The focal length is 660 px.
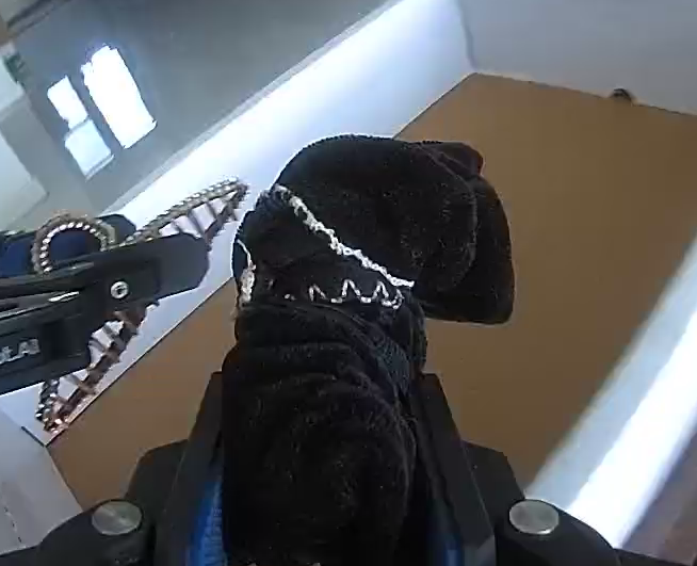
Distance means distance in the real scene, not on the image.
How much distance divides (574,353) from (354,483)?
247 millimetres

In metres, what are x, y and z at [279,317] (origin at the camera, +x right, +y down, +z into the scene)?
(-0.011, 0.006, 0.106)

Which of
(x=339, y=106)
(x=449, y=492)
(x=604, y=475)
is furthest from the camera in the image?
(x=339, y=106)

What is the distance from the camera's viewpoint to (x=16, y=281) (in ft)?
0.48

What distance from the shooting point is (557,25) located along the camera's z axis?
419mm

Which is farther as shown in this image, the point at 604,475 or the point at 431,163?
the point at 604,475

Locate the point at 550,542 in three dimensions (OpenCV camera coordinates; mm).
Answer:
(26, 33, 76)

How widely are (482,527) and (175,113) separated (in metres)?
2.30

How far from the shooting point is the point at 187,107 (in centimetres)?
220.3

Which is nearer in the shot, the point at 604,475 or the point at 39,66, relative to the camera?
the point at 604,475

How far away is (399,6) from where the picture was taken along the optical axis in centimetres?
44.3

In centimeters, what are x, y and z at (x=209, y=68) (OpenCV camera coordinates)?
(-53.6, -82.3, 240.0)

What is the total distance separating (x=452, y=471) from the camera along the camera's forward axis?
0.292ft

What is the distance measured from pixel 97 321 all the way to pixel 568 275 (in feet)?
0.87

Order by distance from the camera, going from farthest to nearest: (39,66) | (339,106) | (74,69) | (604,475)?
(39,66), (74,69), (339,106), (604,475)

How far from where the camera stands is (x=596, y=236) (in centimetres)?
36.1

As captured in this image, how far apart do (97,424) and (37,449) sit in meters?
0.04

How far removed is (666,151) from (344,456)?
37.0cm

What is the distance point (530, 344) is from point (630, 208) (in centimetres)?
11.4

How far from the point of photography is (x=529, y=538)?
77 millimetres

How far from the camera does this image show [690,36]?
339 millimetres

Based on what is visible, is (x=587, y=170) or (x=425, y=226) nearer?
(x=425, y=226)

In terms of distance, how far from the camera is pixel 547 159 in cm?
42.1
